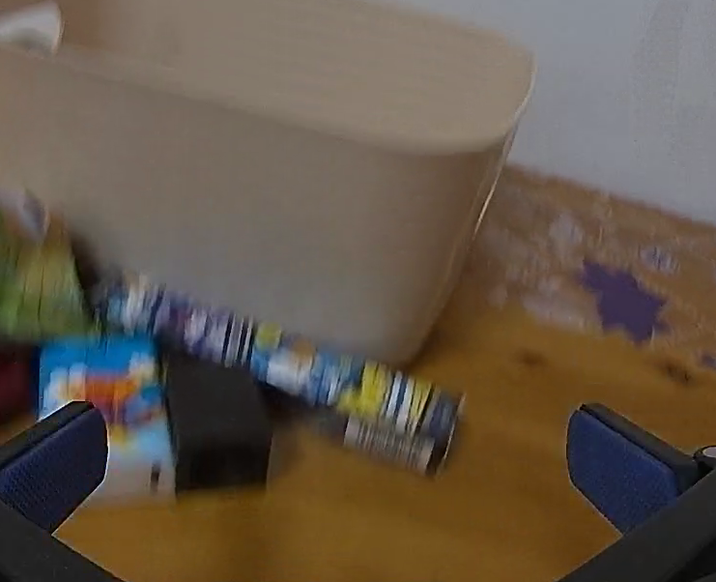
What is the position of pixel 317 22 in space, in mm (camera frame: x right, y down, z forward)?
(-25, -163, 419)

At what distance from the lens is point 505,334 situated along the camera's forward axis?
1.176 feet

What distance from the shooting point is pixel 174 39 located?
1.480 ft

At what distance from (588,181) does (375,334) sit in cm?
32.0

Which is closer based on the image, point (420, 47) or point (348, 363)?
point (348, 363)

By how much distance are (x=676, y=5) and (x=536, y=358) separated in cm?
29.1

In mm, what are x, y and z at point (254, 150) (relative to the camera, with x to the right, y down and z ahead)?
(-36, -49, 247)

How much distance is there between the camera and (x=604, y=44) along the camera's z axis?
0.48 metres

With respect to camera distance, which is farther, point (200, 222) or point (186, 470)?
point (200, 222)

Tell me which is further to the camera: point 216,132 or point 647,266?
point 647,266

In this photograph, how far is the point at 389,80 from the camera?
42.0 centimetres

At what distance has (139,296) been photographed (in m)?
0.29

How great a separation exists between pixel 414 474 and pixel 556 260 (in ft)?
0.67

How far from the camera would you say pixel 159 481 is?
0.23m

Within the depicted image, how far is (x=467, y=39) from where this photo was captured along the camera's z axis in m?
0.39

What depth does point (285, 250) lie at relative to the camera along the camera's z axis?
26.9cm

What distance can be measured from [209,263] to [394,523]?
4.89 inches

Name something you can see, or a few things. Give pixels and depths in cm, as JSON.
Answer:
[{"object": "table", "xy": [546, 493], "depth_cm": 27.6}, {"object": "beige bin", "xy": [208, 155], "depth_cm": 25.3}]
